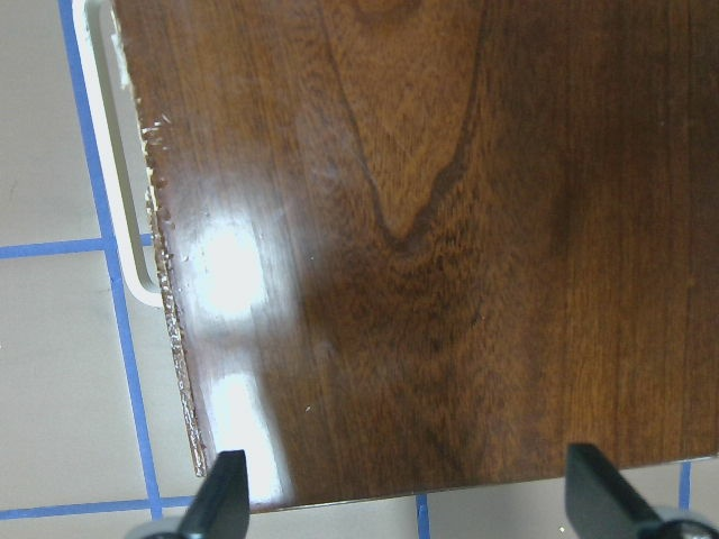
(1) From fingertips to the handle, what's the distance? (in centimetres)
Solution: Approximately 20.1 cm
